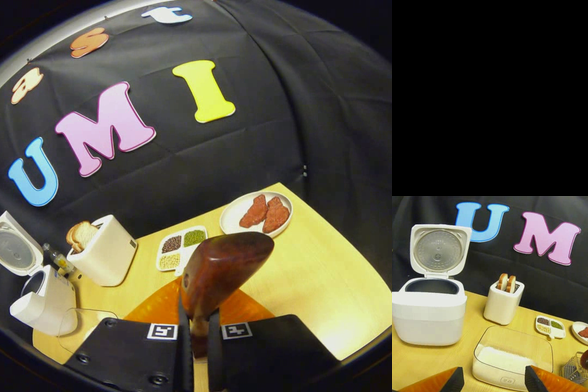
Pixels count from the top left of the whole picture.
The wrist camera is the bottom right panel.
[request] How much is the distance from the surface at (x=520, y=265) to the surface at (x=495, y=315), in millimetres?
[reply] Close to 374 millimetres.
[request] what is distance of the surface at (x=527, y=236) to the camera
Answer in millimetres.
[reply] It's about 705 millimetres away.
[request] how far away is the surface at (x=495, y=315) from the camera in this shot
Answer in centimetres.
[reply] The camera is 57.3 centimetres from the surface at (x=495, y=315).
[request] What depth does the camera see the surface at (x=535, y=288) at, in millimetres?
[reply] 781 millimetres, roughly.
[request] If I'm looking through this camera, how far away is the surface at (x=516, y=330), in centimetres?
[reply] 57.0 centimetres.
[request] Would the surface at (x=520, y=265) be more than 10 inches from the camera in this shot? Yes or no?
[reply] yes
